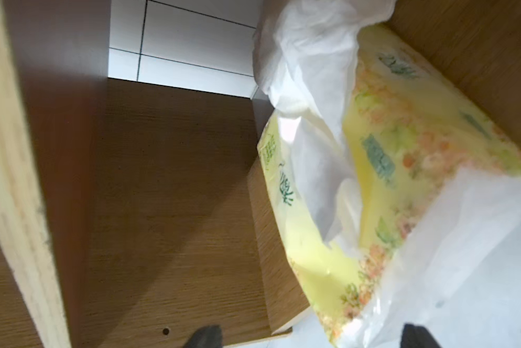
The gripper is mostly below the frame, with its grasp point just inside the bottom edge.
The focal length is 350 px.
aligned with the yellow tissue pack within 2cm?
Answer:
no
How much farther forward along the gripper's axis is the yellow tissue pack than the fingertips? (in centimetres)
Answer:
3.9
